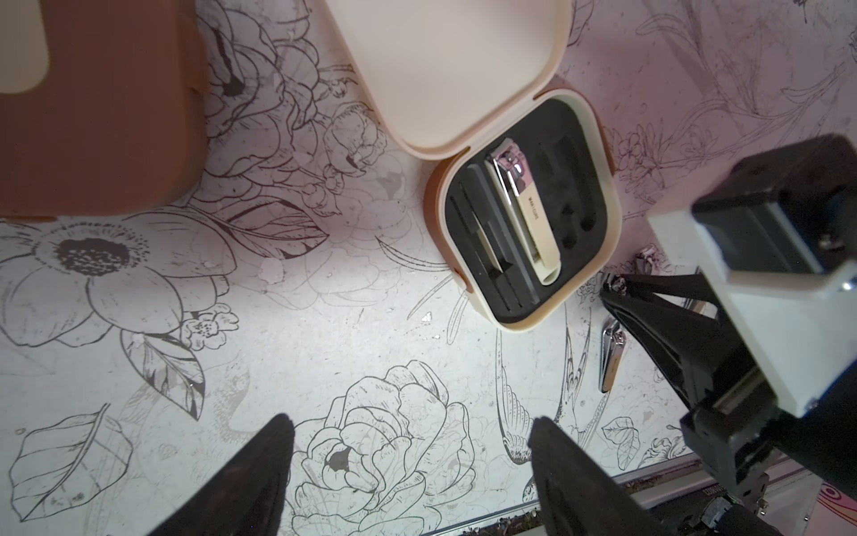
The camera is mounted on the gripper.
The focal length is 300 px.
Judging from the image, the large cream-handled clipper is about 8 cm long.
